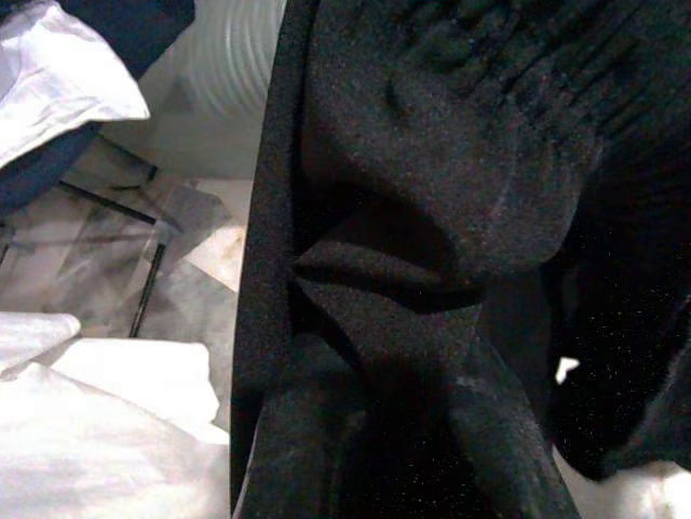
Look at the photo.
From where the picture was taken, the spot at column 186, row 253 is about 1.019 metres away.
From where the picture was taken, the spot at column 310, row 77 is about 0.060 metres away.
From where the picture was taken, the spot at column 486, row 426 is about 0.055 metres away.
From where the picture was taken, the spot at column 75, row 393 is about 0.563 metres away.
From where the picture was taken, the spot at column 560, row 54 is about 0.061 metres away.
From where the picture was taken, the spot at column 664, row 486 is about 0.552 metres away.
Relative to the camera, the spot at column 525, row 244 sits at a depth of 0.060 metres.
